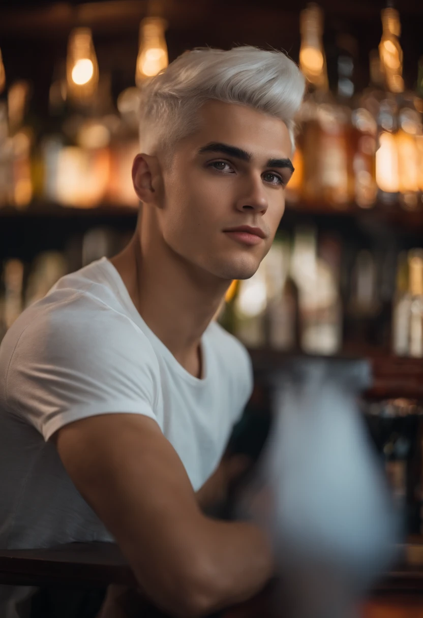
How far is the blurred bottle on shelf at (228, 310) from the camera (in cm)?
198.7
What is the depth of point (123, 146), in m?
1.900
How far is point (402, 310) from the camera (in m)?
1.754
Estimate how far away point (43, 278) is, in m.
2.078
